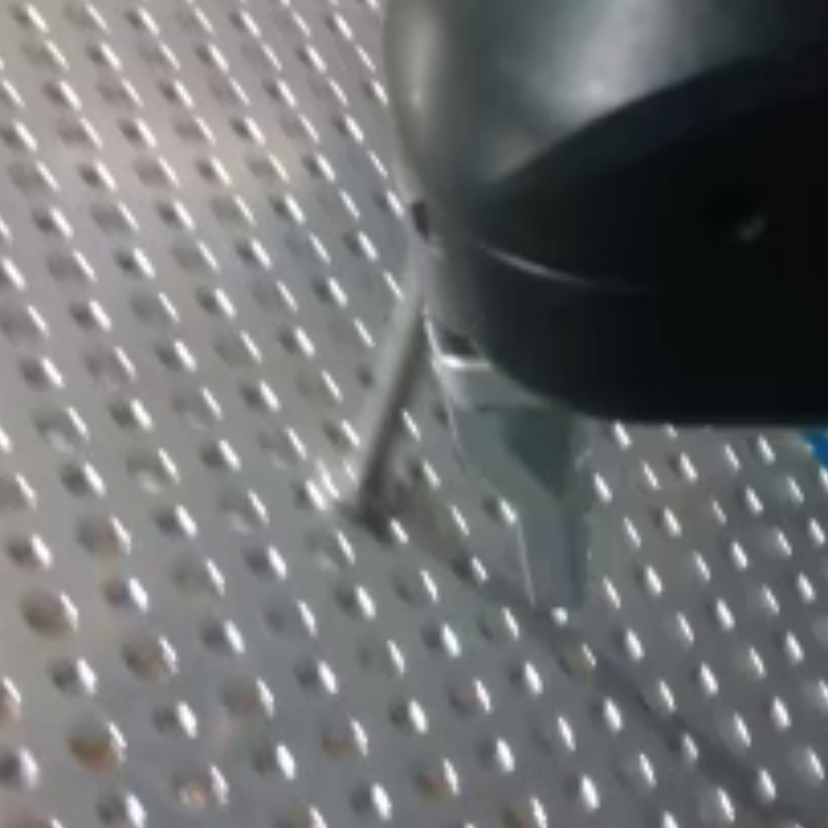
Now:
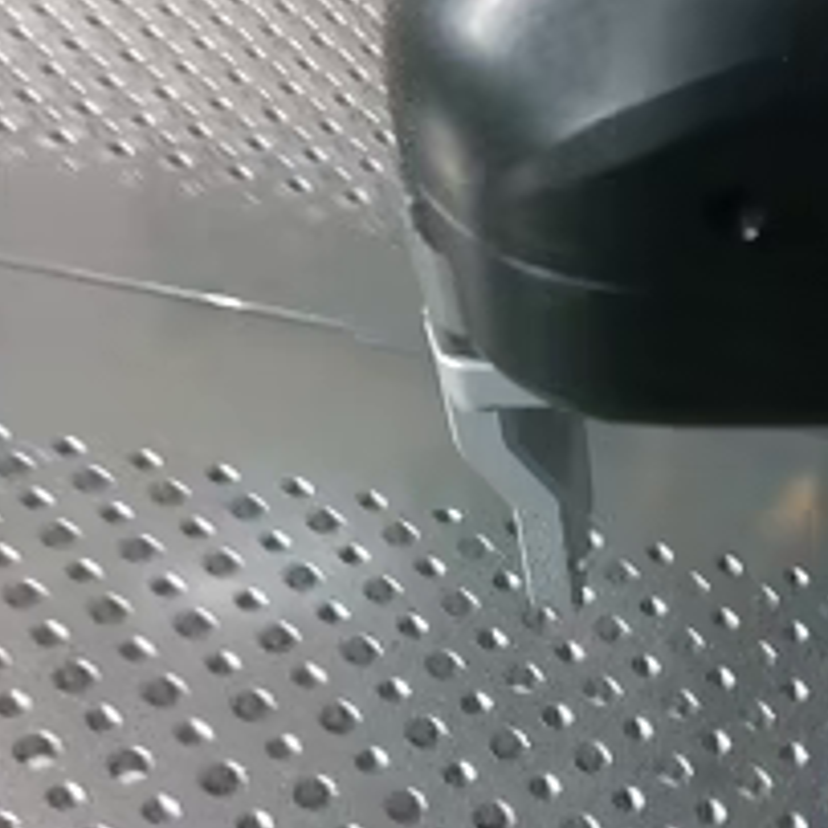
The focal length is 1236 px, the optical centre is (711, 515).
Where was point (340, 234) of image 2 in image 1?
out of view
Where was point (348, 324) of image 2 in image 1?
out of view
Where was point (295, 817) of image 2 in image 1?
[177, 37]
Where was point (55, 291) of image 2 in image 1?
out of view
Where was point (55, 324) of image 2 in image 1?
out of view
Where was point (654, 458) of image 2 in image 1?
out of view
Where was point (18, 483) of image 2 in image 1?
out of view
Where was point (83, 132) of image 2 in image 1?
out of view
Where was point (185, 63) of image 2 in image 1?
out of view
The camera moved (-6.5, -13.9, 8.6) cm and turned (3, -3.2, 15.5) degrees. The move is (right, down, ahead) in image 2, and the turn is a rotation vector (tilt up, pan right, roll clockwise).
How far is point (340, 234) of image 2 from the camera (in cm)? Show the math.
In image 1: out of view, so can't triangulate
Estimated depth: about 41.6 cm
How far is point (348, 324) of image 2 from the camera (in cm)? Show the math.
In image 1: out of view, so can't triangulate
Estimated depth: about 38.7 cm
